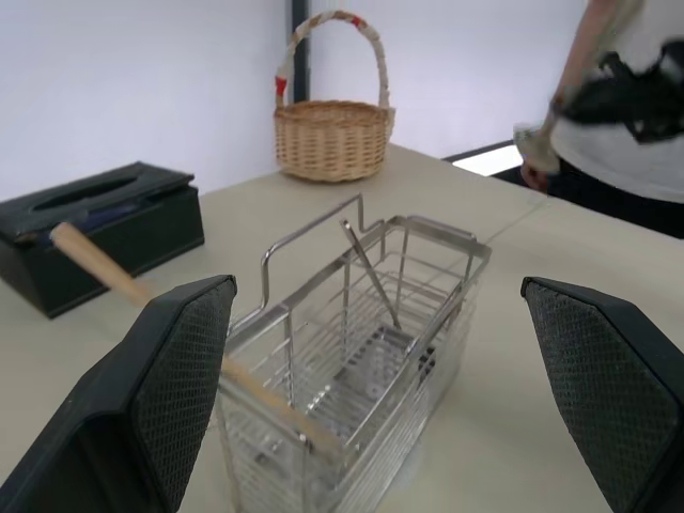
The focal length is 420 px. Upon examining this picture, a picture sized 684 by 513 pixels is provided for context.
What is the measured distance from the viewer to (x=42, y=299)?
0.405 m

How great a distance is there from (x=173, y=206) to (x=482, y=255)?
0.352 metres

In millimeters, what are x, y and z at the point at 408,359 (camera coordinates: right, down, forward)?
(32, 47, 199)

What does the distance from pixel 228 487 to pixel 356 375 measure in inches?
4.70

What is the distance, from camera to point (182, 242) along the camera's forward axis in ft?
1.678

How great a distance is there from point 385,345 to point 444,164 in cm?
55.4

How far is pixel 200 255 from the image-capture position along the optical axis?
0.519 m

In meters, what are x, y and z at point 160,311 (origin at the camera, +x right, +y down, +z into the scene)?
(-0.032, 0.009, 0.074)

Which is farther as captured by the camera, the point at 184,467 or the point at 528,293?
the point at 528,293

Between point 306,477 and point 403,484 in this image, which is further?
point 403,484

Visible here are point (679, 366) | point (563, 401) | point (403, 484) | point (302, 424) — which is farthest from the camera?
point (403, 484)

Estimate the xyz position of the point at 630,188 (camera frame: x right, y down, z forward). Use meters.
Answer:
(0.534, -0.132, 0.770)

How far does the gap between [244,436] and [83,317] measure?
30.6 centimetres

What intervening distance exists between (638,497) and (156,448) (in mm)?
74

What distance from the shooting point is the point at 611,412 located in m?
0.070

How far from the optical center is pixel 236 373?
195 millimetres

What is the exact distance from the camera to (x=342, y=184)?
0.708m

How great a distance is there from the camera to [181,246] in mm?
513

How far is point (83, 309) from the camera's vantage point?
1.418ft

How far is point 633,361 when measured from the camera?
0.065 metres

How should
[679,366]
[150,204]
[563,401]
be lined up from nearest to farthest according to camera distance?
[679,366], [563,401], [150,204]

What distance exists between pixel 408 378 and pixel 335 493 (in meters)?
0.060

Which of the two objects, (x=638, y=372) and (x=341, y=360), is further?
(x=341, y=360)
